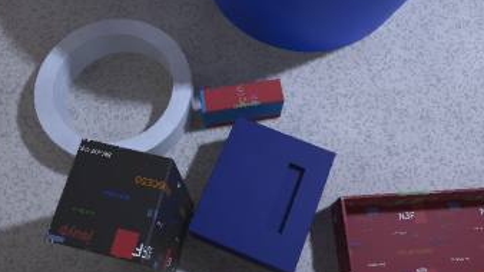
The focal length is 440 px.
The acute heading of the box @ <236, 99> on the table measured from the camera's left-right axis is 10 degrees.
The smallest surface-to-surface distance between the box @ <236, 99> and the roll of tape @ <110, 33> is 0.2 inches.
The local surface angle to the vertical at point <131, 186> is 90 degrees.
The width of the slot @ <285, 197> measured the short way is 0.4 inches.
